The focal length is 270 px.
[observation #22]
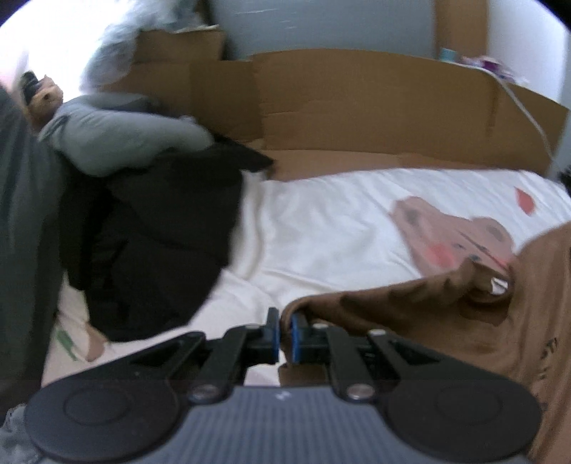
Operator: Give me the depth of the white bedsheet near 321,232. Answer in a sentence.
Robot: It's 0.335 metres away.
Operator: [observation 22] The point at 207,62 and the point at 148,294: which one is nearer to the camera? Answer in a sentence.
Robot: I'd say the point at 148,294.
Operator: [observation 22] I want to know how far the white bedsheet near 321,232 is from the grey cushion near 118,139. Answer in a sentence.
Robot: It's about 0.281 metres.
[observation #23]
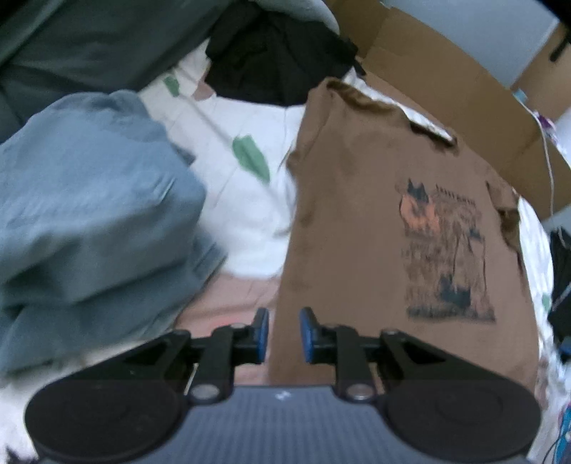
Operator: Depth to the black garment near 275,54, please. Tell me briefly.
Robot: Roughly 0.342 metres.
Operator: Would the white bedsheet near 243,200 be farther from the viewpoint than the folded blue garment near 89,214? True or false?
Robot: true
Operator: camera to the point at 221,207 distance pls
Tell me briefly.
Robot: Close to 0.276 metres.
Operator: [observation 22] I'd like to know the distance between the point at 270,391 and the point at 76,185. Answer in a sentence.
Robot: That's roughly 0.367 metres.
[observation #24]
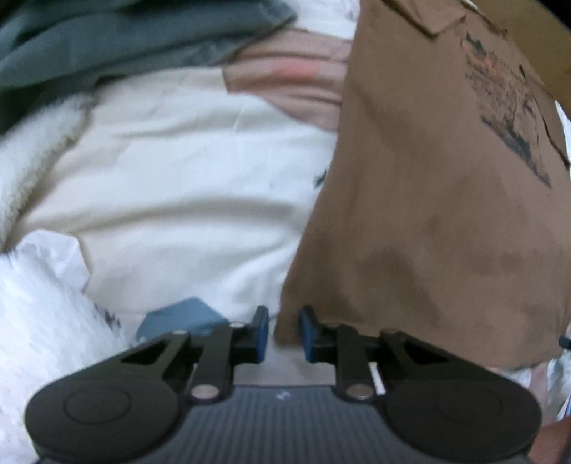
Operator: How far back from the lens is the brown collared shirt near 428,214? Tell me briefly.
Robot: Close to 0.177 metres.
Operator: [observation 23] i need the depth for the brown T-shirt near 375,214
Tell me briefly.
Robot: Close to 0.322 metres.
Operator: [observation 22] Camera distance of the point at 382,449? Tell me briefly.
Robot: About 0.038 metres from the camera.
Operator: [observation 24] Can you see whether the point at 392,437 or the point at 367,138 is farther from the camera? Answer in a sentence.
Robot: It's the point at 367,138.
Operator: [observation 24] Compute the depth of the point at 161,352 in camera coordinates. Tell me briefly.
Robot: Depth: 0.083 metres.
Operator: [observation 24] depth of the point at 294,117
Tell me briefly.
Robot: Estimated at 0.159 metres.
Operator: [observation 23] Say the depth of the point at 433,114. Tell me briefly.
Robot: About 0.576 metres from the camera.
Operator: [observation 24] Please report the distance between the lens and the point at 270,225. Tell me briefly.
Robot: Around 0.157 metres.
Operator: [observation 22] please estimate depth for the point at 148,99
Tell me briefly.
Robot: Roughly 0.411 metres.
